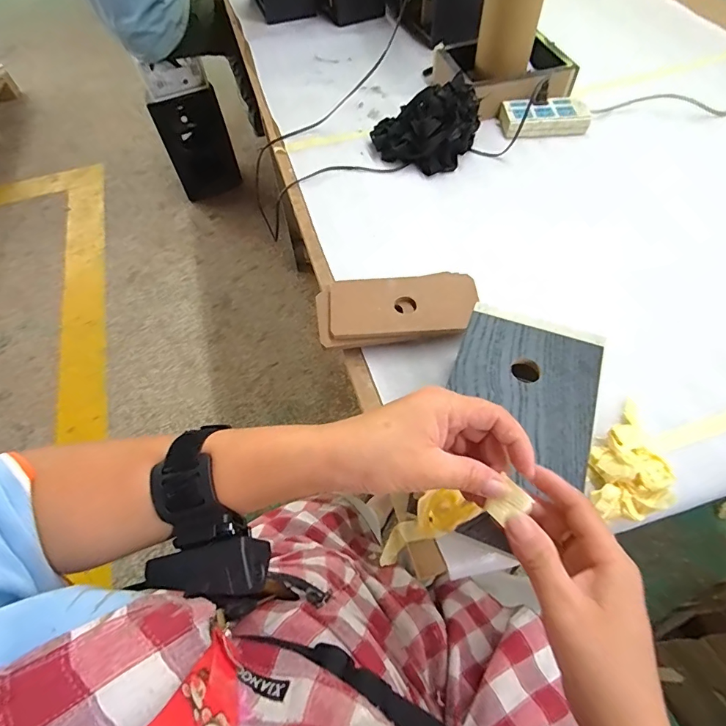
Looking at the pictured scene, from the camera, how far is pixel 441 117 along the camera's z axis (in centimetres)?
72.6

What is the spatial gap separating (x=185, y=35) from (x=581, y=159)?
133.0cm

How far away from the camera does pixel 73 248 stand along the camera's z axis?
1761mm

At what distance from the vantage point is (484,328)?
1.450 feet

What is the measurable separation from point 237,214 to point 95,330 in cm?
71.6

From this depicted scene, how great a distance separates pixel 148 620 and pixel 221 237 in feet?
5.69

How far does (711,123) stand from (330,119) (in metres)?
0.71

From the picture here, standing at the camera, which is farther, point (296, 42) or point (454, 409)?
point (296, 42)

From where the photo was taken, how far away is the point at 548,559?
0.23m

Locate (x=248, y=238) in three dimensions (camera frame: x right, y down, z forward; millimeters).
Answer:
(-463, -502, 1727)

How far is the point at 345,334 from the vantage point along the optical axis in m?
0.54

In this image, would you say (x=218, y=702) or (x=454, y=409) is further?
(x=454, y=409)

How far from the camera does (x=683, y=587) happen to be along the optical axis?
100.5 cm

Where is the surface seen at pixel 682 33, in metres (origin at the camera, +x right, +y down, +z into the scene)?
(0.705, -0.727, 0.944)

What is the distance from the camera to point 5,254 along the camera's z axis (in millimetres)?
1757

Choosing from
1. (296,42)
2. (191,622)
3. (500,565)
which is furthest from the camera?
(296,42)

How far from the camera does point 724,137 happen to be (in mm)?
773

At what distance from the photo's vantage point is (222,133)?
184.1cm

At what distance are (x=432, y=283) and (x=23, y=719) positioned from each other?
0.53 m

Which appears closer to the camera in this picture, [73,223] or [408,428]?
[408,428]

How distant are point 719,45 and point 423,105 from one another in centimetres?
73.3

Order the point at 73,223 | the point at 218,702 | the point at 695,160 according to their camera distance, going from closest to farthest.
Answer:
the point at 218,702 < the point at 695,160 < the point at 73,223

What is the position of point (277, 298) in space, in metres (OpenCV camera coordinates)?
(-0.314, -0.236, 1.572)
